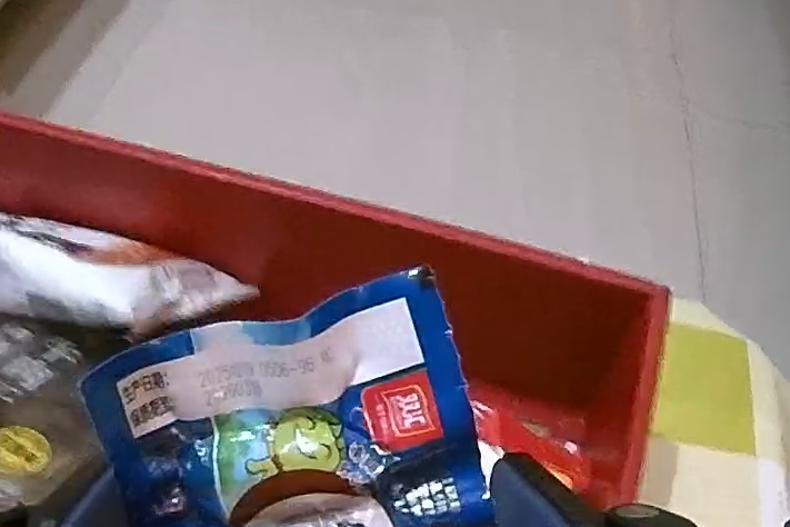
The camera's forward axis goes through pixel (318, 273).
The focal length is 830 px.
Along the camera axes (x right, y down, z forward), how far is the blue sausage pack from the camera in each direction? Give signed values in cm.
[-0.1, 3.1, 13.1]
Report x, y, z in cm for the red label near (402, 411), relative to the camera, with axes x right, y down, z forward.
[1.5, 2.2, 13.1]
